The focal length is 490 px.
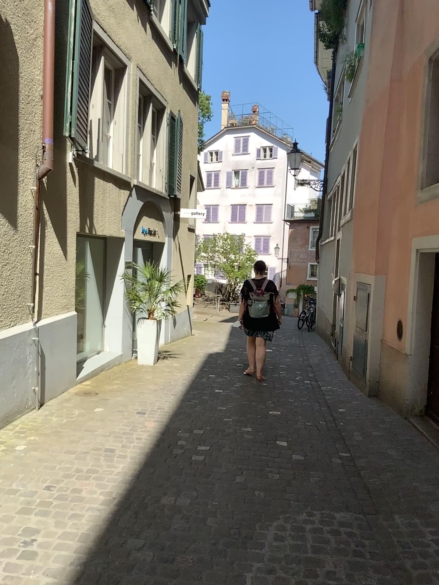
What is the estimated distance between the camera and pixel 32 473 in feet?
10.6

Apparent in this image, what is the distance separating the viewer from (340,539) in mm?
2615

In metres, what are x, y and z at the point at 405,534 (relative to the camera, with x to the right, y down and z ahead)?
(1.02, 1.35, 2.69)

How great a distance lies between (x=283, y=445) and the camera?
412cm

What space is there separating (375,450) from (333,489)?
3.07ft

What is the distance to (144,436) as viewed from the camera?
412 centimetres

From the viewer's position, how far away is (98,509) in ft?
9.23

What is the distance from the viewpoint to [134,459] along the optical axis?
3621 mm

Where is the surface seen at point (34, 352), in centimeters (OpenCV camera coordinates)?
(-175, 57, 459)

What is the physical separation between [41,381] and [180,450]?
69.1 inches

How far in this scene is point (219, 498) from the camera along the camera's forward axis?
3047mm

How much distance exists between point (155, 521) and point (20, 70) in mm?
3779

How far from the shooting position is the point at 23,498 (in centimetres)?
287

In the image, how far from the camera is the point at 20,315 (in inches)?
174

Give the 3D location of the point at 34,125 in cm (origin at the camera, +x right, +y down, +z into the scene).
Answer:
(-174, -154, 456)
